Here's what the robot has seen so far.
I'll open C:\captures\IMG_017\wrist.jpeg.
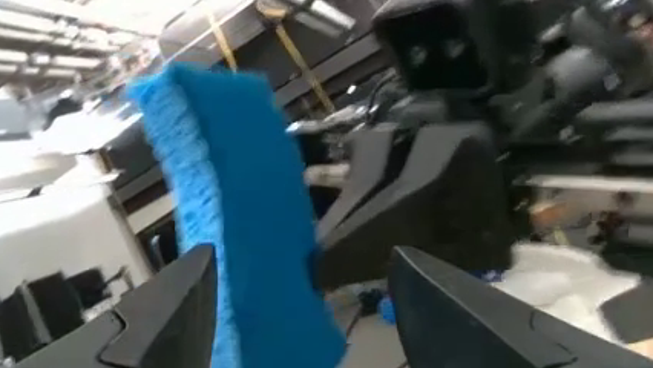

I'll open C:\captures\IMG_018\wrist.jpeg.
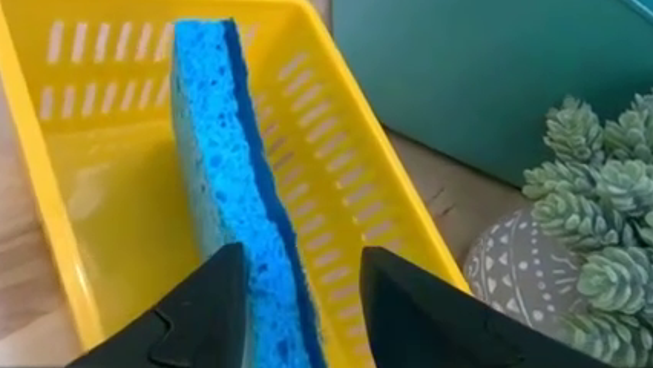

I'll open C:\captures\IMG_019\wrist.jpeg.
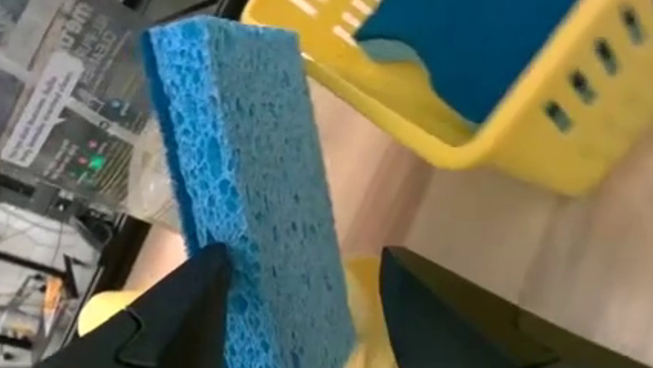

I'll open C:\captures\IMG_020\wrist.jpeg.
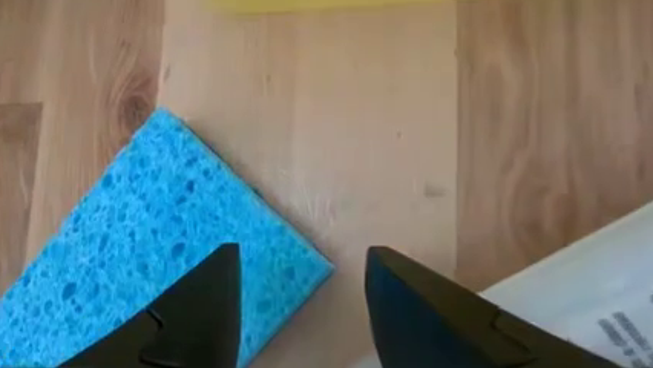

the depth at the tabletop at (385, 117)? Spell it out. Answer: five inches
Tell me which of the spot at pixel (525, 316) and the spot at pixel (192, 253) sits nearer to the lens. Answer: the spot at pixel (525, 316)
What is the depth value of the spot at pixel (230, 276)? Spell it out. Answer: four inches
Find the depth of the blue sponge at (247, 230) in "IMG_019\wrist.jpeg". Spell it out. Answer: four inches
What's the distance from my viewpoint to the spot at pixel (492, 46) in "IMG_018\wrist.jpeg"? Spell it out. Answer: eight inches
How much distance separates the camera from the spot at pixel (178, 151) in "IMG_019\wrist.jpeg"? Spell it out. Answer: four inches
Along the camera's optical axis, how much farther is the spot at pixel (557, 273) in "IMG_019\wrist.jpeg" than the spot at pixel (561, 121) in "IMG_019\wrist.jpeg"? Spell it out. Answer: one inch
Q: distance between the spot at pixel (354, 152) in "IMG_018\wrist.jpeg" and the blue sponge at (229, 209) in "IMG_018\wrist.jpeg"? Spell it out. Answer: three inches
